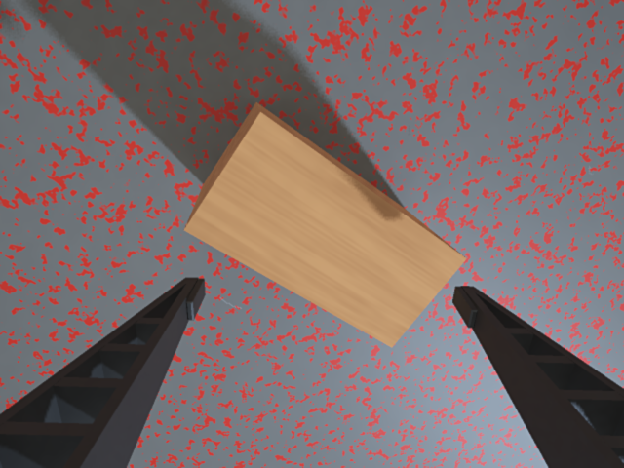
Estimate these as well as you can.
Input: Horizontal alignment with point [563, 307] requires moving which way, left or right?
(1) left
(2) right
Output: 2
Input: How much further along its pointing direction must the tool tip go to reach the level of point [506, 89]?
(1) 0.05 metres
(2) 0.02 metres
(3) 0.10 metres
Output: 3
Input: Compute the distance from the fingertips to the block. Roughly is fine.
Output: 0.02 metres
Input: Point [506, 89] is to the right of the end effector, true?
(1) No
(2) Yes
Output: 2
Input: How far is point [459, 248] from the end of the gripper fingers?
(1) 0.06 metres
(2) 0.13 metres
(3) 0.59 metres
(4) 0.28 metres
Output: 2
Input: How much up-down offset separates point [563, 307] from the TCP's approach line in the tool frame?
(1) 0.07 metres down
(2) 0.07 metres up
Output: 1
